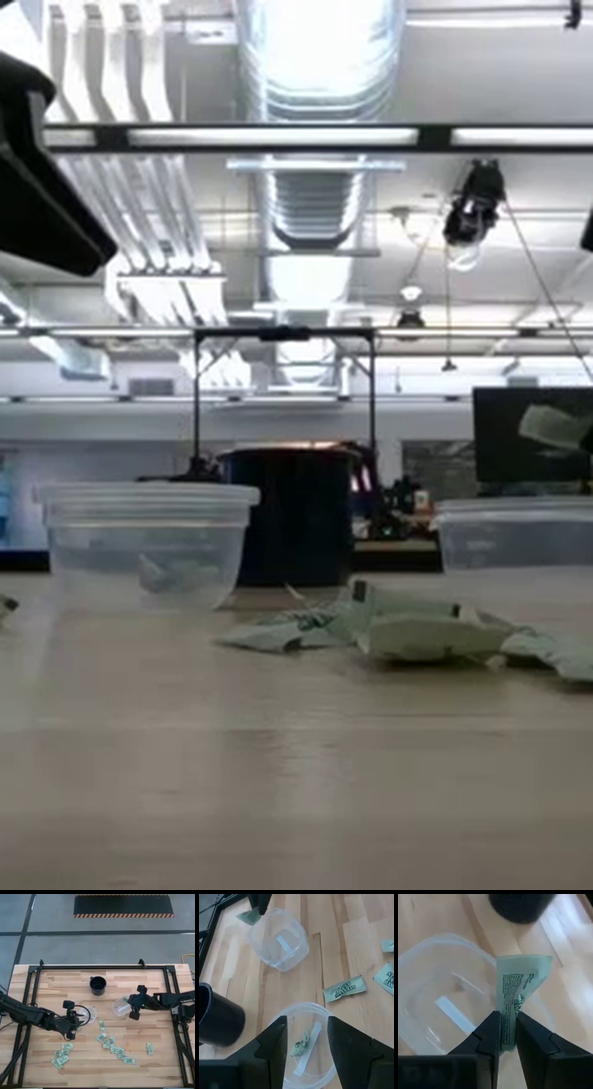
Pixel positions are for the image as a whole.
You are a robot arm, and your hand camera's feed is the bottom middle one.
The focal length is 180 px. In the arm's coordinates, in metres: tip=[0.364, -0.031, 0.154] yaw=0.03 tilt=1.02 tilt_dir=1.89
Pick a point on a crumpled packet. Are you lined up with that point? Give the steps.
Crumpled packet: pixel (304, 1043)
Where the gripper would land if lowered straight down: (350, 1068)
Error right in the image: about -0.055 m
Error up in the image: about 0.036 m
Image right, in the arm's axes = (cos(yaw), sin(yaw)) = (cos(0.03), sin(0.03)) = (1.000, 0.030)
Image up, in the arm's axes = (-sin(yaw), cos(yaw)) = (-0.030, 1.000)
Move = error right * image right + error up * image up = -0.055 * (1.000, 0.030) + 0.036 * (-0.030, 1.000) = (-0.056, 0.034) m
New position = tip + move = (0.364, -0.031) + (-0.056, 0.034) = (0.308, 0.003) m
Distance to move = sqrt((-0.056)^2 + 0.034^2) = 0.066 m
Lined up (within 0.02 m)? 0.066 >= 0.02, so no
